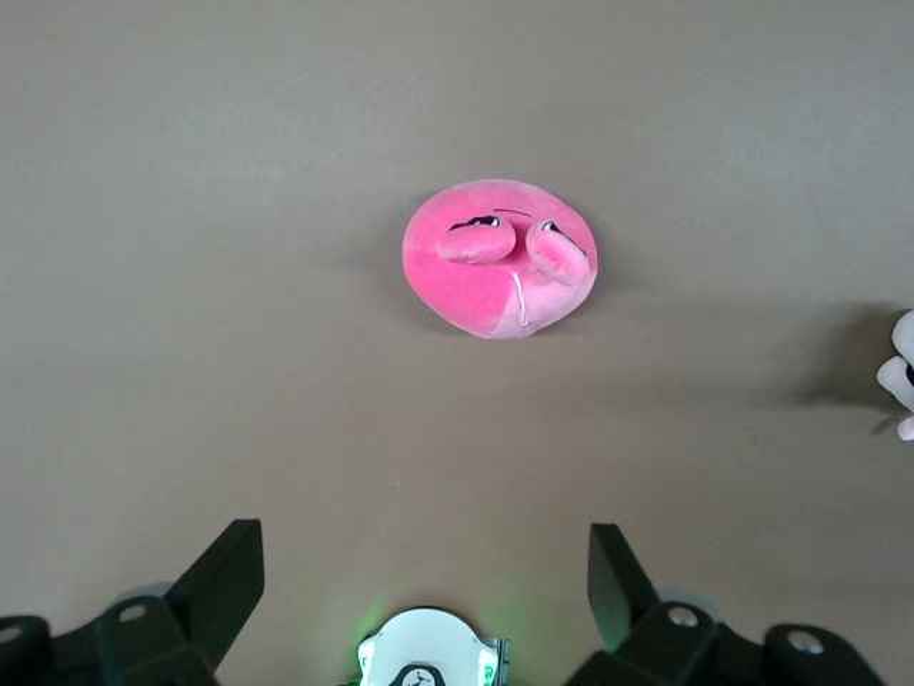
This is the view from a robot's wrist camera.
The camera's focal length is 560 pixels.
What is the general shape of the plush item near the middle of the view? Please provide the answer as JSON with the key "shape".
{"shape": "rounded"}

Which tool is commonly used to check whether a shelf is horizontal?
A spirit level

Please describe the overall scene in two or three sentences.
A pink plush object with a stitched face rests on a plain greyish-beige surface, and part of a white object is visible at the right edge. Two black gripper fingers extend into the view from the bottom corners. Between them is a white, rounded device with a green glow.

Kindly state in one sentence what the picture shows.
The picture shows a pink plush item on a plain surface, viewed from above a black two-fingered gripper, with a white object partly visible at the right edge.

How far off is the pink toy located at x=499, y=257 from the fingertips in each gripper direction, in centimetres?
4 centimeters right, 11 centimeters up, 29 centimeters forward

